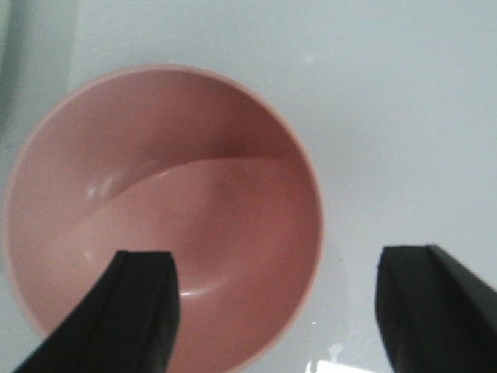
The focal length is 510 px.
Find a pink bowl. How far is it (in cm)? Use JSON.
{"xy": [157, 158], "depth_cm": 25.6}
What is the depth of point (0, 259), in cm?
27.0
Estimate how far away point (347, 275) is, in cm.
26.5
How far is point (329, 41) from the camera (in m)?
0.279
